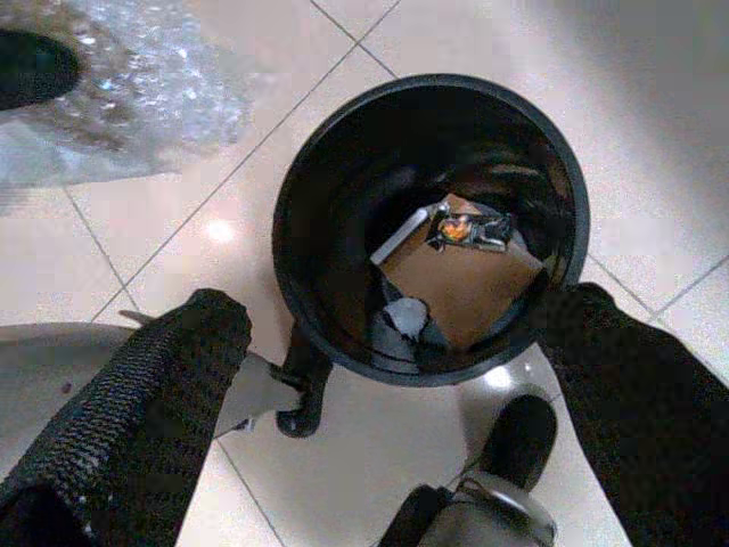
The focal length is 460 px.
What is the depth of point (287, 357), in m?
0.62
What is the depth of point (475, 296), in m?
0.53
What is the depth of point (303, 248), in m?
0.44
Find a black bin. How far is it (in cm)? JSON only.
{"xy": [391, 153], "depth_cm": 47.6}
